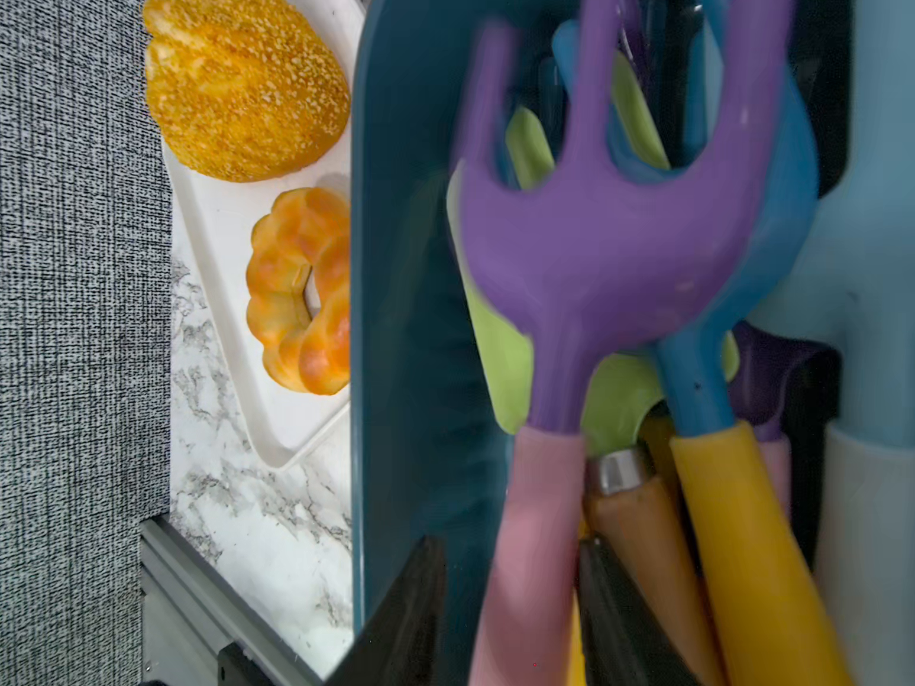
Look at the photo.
the yellow handle at (x=751, y=539) camera depth (millimeters) = 78
the yellow handle at (x=751, y=539) horizontal side vs hand = right
fingertip move to the white handle at (x=882, y=547) (millimeters; count right and down and forward as positive) = (73, -18, -10)
the rake at (x=600, y=255) left or right of hand = right
the rake at (x=600, y=255) offset above or below gripper aim (wrist camera) (millimeters; positive means down) = -66
the rake at (x=600, y=255) camera distance (millimeters) = 79
